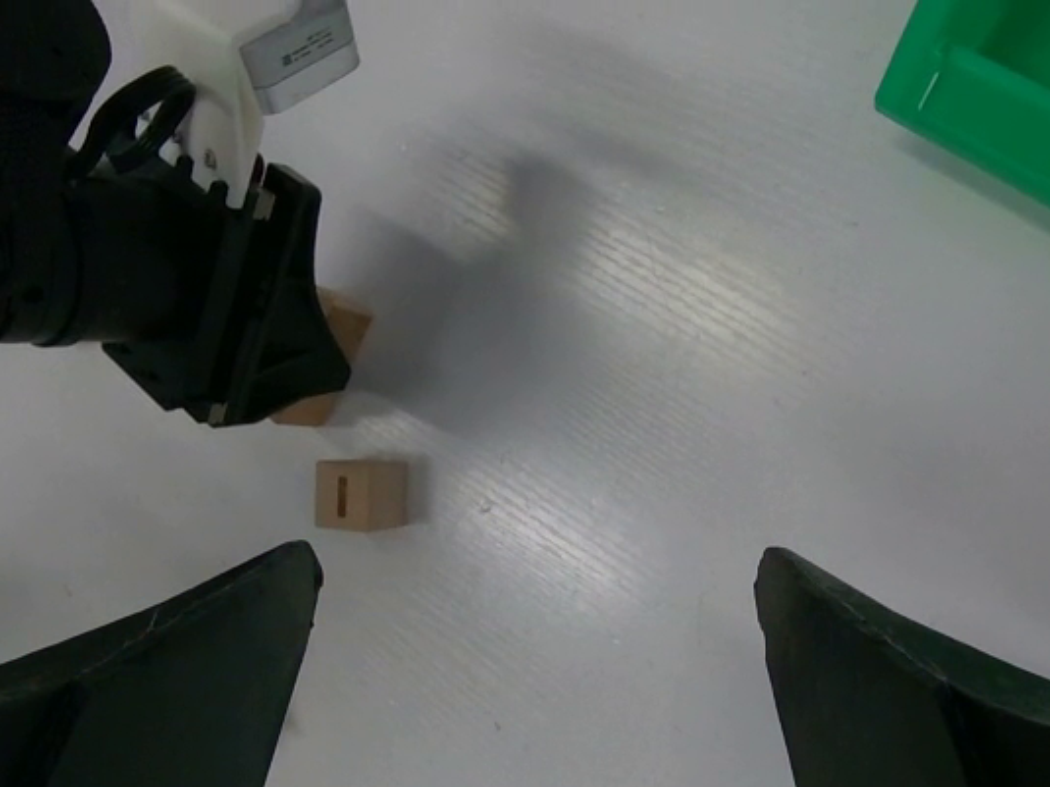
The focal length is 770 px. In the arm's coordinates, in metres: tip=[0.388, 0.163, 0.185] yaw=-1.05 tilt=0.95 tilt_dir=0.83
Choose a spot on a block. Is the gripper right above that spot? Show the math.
Block: pixel (362, 491)
Going straight down, the gripper lands at: (721, 516)
Offset right in the image ≈ -0.150 m
Offset up in the image ≈ 0.009 m
Image right, in the arm's axes = (cos(yaw), sin(yaw)) = (cos(-1.05), sin(-1.05)) = (0.498, -0.867)
Image up, in the arm's axes = (-sin(yaw), cos(yaw)) = (0.867, 0.498)
Move = offset right × image right + offset up × image up = -0.150 × (0.498, -0.867) + 0.009 × (0.867, 0.498) = (-0.067, 0.135) m
Target = tip + move = (0.388, 0.163) + (-0.067, 0.135) = (0.321, 0.298) m
Length of the move = √((-0.067)² + 0.135²) = 0.151 m
Lined up (within 0.02 m)? 0.151 ≥ 0.02, so no
